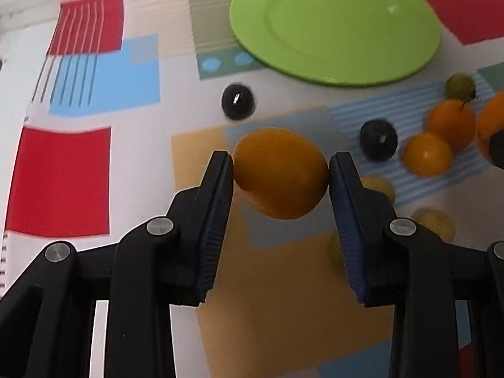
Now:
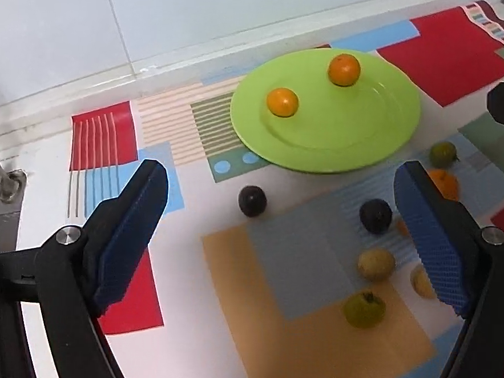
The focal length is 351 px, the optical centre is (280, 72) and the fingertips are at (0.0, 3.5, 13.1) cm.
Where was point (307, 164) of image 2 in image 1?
[308, 72]
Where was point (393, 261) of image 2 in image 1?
[393, 196]
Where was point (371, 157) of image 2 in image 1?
[380, 76]
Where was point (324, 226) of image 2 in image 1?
[316, 143]
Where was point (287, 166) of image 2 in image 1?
[285, 71]
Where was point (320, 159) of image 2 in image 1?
[323, 69]
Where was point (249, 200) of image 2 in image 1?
[233, 101]
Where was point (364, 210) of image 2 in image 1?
[366, 132]
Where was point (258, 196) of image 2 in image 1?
[244, 97]
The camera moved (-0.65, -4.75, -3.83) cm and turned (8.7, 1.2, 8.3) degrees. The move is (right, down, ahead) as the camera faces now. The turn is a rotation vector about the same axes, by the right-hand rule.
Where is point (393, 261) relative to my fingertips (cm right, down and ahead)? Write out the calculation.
In image 1: (393, 196)
Lens distortion: too large to triangulate
Estimated depth ≈ 22.8 cm
Right of the camera ≈ 8.5 cm
Down from the camera ≈ 14.3 cm
From the fingertips = (right, down, depth) - fingertips = (8.5, 14.3, 22.8) - (0.0, 3.5, 13.1) = (8.5, 10.8, 9.7) cm
Between the fingers? no
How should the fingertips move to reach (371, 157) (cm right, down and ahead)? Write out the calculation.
In image 1: (380, 76)
Lens distortion: too large to triangulate
Estimated depth ≈ 32.1 cm
Right of the camera ≈ 8.6 cm
Down from the camera ≈ 8.1 cm
From the fingertips = (right, down, depth) - fingertips = (8.6, 8.1, 32.1) - (0.0, 3.5, 13.1) = (8.6, 4.6, 19.0) cm
Between the fingers? no
